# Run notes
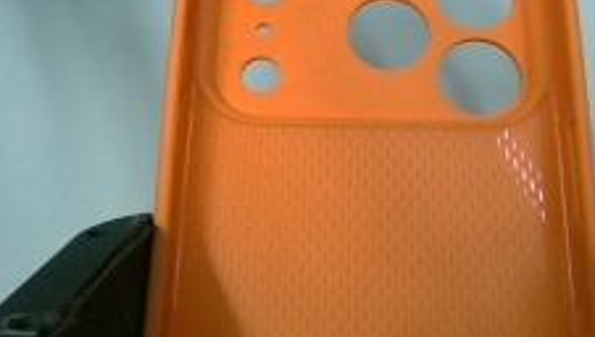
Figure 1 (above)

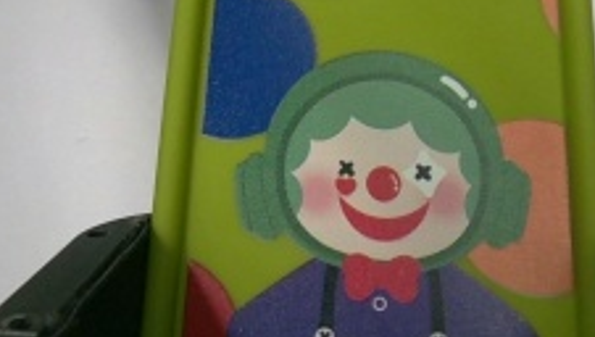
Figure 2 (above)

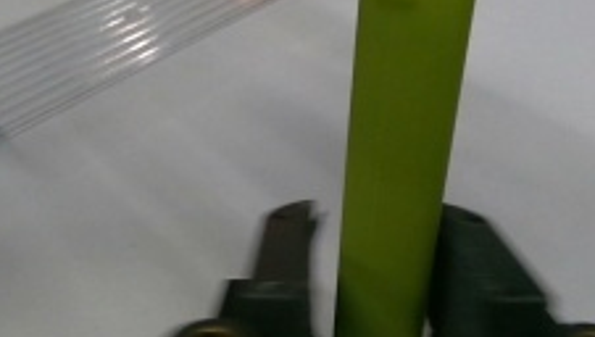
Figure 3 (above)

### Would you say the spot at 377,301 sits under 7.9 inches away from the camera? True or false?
true

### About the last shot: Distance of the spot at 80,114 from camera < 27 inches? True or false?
true

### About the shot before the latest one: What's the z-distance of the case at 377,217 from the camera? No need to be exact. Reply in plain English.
Looks like 3 inches.

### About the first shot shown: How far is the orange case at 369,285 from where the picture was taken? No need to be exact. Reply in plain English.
About 3 inches.

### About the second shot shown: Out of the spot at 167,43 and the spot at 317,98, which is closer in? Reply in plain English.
The spot at 317,98 is closest.

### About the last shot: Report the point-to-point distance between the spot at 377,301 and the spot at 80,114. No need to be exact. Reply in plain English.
Roughly 9 inches.

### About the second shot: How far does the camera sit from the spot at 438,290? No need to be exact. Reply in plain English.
It's 3 inches away.

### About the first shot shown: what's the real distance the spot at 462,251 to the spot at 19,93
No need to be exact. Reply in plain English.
roughly 6 inches

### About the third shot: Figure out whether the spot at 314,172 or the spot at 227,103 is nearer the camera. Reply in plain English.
Pretty sure it's the spot at 314,172.

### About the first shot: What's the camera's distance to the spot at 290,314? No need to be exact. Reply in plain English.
Estimated at 3 inches.

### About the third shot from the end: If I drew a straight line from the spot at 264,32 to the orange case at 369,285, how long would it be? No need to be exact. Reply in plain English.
Approximately 2 inches.

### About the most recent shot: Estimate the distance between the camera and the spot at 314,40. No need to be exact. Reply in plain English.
12 inches.

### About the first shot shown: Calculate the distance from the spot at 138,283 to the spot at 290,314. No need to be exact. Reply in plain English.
About 1 inch.

